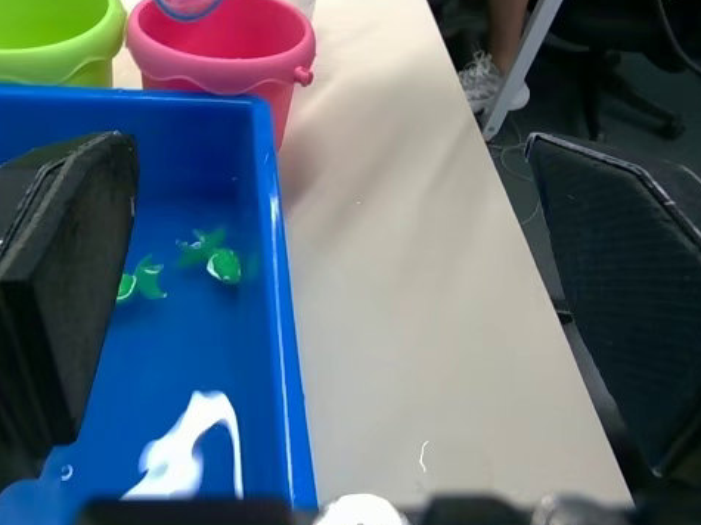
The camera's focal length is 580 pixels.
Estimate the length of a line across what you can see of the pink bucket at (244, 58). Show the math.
Actual size ≈ 11.0 cm
Edge pixels: (134, 10), (306, 85)
Size in the image = √((306 − 134)² + (85 − 10)²) = 188 px
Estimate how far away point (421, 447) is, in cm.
25.7
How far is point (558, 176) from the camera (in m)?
0.090
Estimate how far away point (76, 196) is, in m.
0.069
